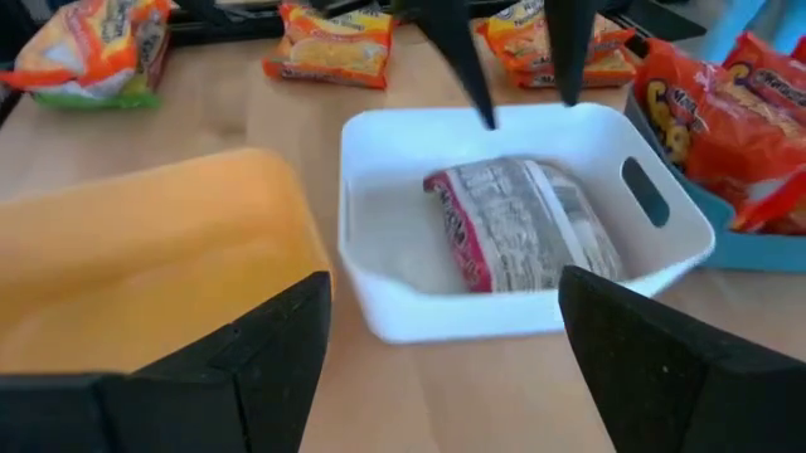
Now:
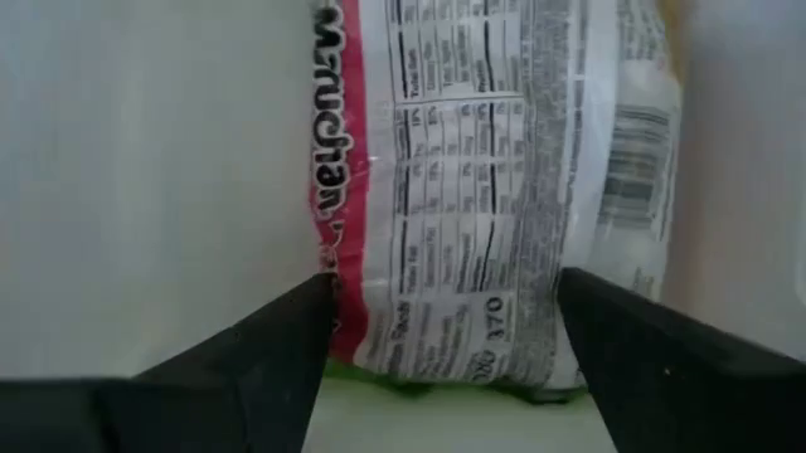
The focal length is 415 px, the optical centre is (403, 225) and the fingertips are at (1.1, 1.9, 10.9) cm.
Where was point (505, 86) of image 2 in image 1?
[512, 196]
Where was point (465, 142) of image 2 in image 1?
[504, 212]
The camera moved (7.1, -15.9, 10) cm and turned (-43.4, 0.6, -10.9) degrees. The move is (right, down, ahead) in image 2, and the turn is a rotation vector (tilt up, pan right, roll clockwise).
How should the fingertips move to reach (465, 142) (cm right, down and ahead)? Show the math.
In image 1: (504, 212)
Lens distortion: small
Corrected for the turn = (504, 212) rotated by (43.4, -0.6, 10.9) degrees = (577, -156)
Parallax in y = -156 - 142 = -298 px
Pixels from centre = -156 - 225 = -381 px
Depth = (focal length * move down - pixels from centre * move ahead) / parallax = (415 * (-15.9) - (-381) * 10) / (-298) = (-6598.5 - (-3810)) / (-298) = -2788.5 / (-298) = 9.4 cm
Right of the camera = (x - centre x) * depth / focal length = (465 - 403) * 9.4 / 415 = 1.4 cm
Down from the camera = (y - centre y) * depth / focal length = (142 - 225) * 9.4 / 415 = -1.9 cm
From the fingertips = (right, down, depth) - fingertips = (1.4, -1.9, 9.4) - (1.1, 1.9, 10.9) = (0.3, -3.8, -1.5) cm
Between the fingers? no
